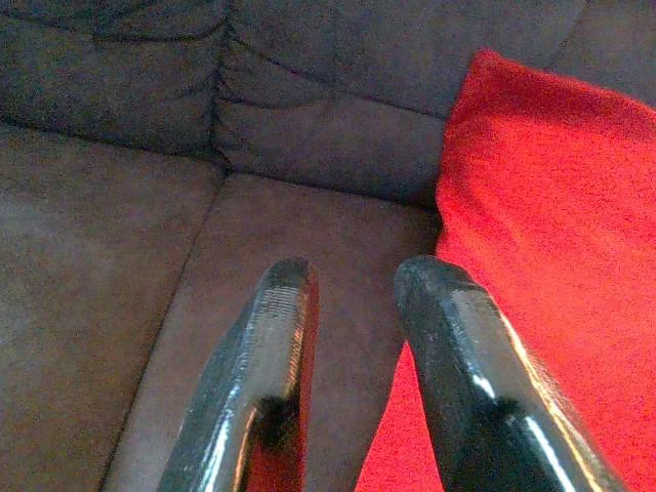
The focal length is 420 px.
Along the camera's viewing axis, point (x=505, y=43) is 48 cm out.
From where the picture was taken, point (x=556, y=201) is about 40 cm away.
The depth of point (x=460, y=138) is 49 cm.
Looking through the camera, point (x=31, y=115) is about 47 cm away.
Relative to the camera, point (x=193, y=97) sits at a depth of 49 cm.
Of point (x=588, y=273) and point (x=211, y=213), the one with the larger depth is point (x=211, y=213).
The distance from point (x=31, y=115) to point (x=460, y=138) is 50 cm.
